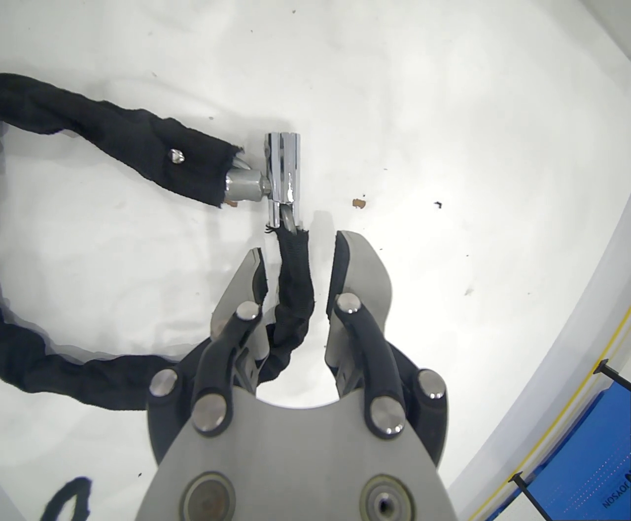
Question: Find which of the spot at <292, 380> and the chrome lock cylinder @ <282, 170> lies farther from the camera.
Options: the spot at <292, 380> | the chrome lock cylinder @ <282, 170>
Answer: the spot at <292, 380>

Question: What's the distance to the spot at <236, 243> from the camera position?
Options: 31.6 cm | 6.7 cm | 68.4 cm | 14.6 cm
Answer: 14.6 cm

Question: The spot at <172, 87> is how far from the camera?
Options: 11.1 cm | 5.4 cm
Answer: 11.1 cm

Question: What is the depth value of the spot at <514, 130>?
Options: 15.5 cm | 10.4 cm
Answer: 15.5 cm

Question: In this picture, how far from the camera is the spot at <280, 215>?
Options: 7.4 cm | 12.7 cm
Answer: 12.7 cm

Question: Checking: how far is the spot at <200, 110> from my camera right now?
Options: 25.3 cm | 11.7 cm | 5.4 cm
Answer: 11.7 cm

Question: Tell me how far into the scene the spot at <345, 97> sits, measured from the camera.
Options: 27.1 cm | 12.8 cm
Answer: 12.8 cm

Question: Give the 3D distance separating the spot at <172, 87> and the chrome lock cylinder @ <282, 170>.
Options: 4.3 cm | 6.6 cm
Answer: 6.6 cm

